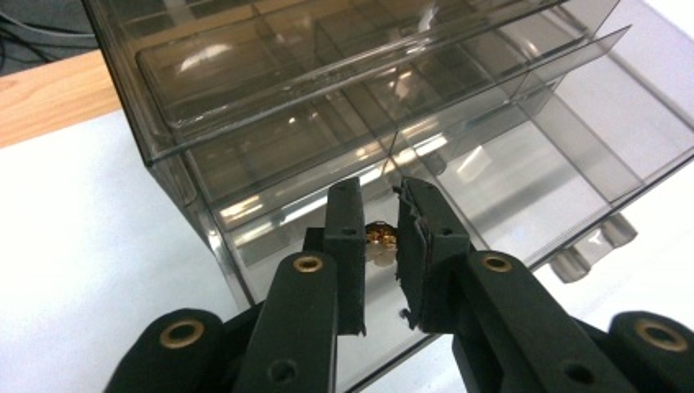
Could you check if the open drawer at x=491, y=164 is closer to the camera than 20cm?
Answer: no
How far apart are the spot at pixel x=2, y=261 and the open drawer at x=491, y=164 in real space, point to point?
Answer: The actual distance between the spot at pixel x=2, y=261 and the open drawer at x=491, y=164 is close to 296mm.
